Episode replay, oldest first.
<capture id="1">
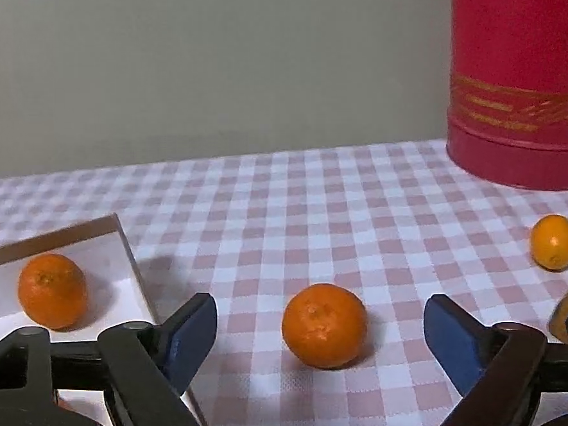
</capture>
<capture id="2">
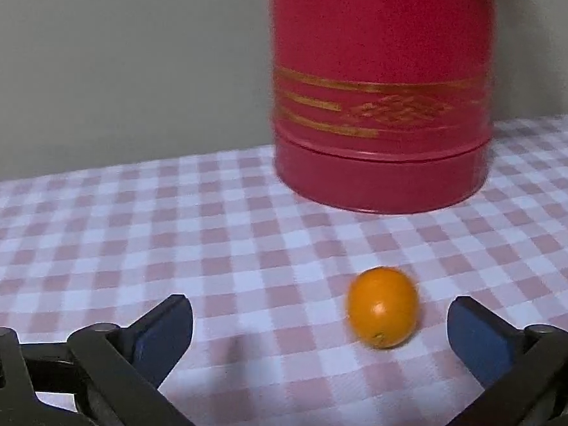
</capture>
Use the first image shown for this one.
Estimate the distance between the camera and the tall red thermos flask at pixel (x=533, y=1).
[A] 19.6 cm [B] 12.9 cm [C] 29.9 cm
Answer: [C] 29.9 cm
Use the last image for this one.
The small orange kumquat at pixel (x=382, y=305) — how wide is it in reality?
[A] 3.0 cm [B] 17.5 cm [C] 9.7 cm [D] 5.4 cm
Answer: [A] 3.0 cm
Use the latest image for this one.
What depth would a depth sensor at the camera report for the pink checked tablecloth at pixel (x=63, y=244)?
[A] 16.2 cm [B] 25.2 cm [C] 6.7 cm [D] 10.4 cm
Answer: [B] 25.2 cm
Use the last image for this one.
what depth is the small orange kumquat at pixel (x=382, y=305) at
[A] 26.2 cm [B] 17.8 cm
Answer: [B] 17.8 cm
